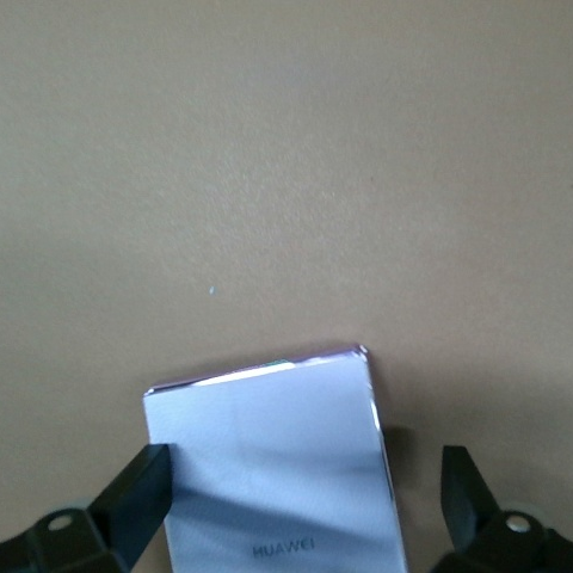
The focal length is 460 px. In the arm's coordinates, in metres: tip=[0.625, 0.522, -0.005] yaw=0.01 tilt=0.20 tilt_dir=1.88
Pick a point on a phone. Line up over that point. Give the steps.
Phone: at (273, 460)
Going straight down, the gripper lands at: (311, 456)
Gap right in the picture ≈ -0.010 m
Gap up in the picture ≈ 0.004 m
Picture right, in the arm's axes = (cos(yaw), sin(yaw)) = (cos(0.01), sin(0.01)) = (1.000, 0.010)
Picture up, in the arm's axes = (-sin(yaw), cos(yaw)) = (-0.010, 1.000)
Move = gap right × picture right + gap up × picture up = -0.010 × (1.000, 0.010) + 0.004 × (-0.010, 1.000) = (-0.010, 0.004) m
New position = tip + move = (0.625, 0.522) + (-0.010, 0.004) = (0.615, 0.526) m
Distance to move = √((-0.010)² + 0.004²) = 0.011 m
Lined up to begin with (within 0.02 m)? 0.011 < 0.02, so yes
